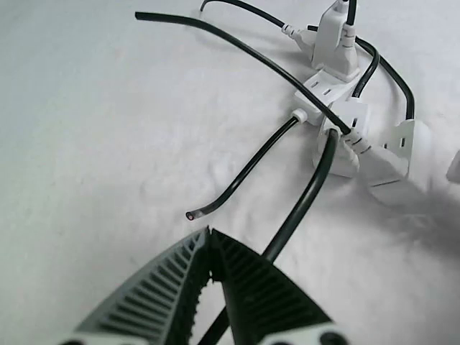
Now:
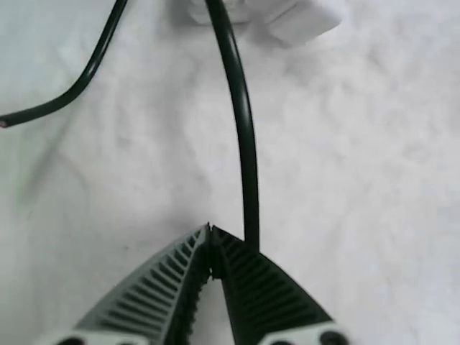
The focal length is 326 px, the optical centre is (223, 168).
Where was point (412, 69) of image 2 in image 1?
out of view
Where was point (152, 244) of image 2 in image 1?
hidden
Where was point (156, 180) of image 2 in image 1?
hidden
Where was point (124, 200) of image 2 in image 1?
hidden
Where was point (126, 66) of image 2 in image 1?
[259, 189]
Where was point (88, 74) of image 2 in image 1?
[232, 188]
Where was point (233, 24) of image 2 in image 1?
[343, 179]
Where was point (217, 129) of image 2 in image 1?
[320, 251]
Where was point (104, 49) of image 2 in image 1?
[246, 174]
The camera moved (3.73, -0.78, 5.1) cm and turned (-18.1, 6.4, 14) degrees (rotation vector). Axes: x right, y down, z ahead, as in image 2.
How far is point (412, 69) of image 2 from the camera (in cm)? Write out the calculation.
Match in image 1: out of view, so can't triangulate
Estimated depth ≈ 13.1 cm
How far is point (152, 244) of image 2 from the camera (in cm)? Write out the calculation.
Match in image 1: hidden, so can't triangulate
Estimated depth ≈ 13.4 cm
